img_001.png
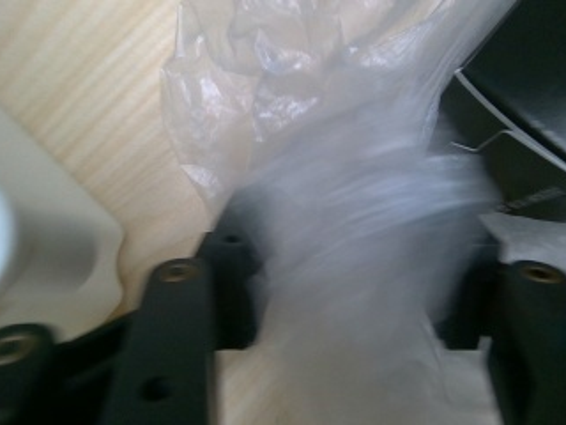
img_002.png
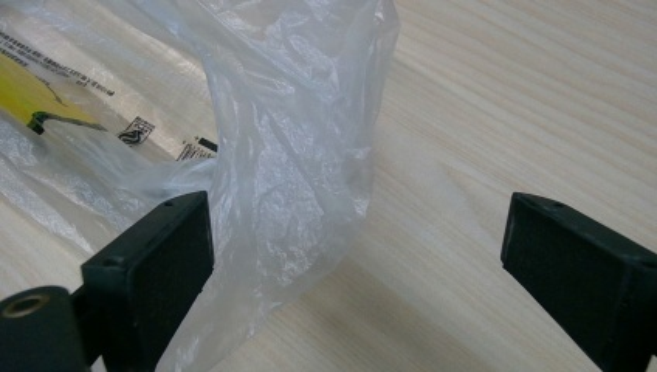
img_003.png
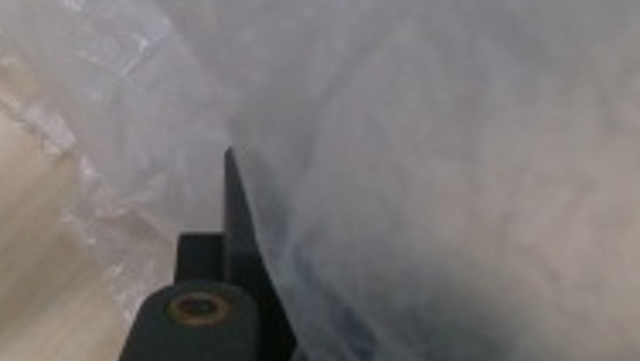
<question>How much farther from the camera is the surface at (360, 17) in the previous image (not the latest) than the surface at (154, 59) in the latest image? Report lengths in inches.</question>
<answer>3.7 inches.</answer>
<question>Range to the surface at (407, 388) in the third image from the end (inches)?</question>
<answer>Around 3.9 inches.</answer>
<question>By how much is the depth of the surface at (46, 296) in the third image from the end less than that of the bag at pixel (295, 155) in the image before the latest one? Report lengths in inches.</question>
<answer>4.0 inches.</answer>
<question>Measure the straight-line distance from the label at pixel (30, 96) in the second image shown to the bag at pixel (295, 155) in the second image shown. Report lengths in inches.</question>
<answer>Around 5.0 inches.</answer>
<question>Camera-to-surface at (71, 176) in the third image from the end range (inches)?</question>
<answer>Around 5.9 inches.</answer>
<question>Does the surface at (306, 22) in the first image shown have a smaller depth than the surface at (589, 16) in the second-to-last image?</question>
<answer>Yes.</answer>
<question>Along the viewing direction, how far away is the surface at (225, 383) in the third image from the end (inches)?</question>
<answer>Around 5.1 inches.</answer>
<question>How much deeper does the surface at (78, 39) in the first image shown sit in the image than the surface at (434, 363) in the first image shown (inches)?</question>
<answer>Around 2.4 inches.</answer>
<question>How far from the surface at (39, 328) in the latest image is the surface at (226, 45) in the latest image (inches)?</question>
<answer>Around 2.3 inches.</answer>
